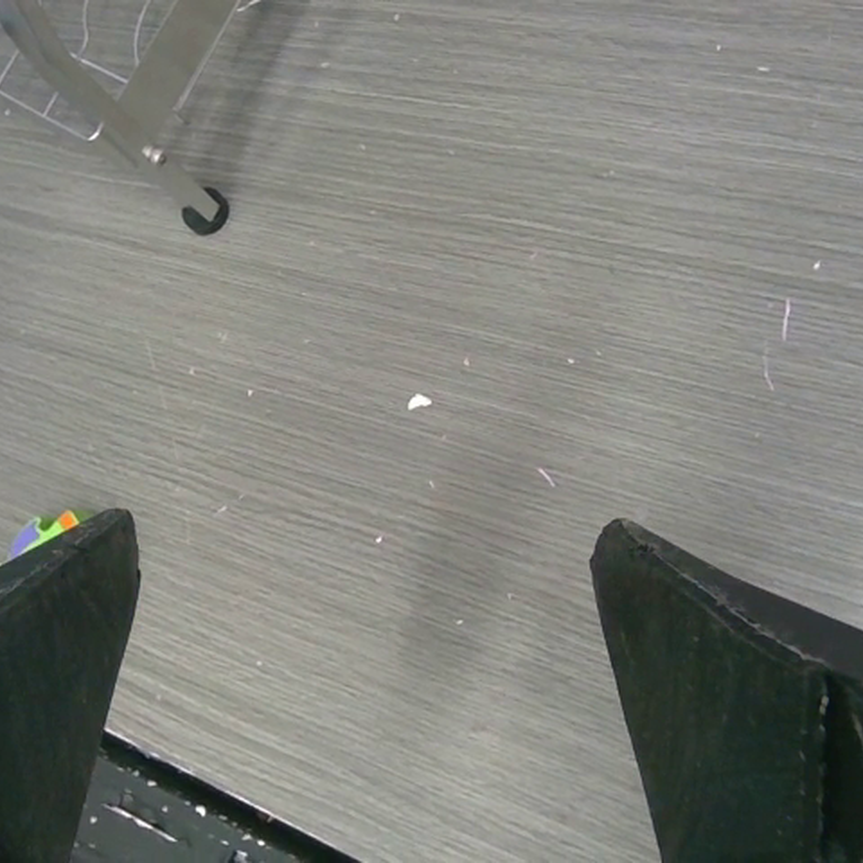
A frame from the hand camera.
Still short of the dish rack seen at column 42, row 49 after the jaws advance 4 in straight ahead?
Yep.
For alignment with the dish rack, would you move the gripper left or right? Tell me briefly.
The dish rack is positioned to the gripper's left.
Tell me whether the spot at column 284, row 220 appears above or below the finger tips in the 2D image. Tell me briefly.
The spot at column 284, row 220 appears above the finger tips in the 2D image.
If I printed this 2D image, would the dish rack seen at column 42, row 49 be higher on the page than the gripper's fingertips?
Yep.
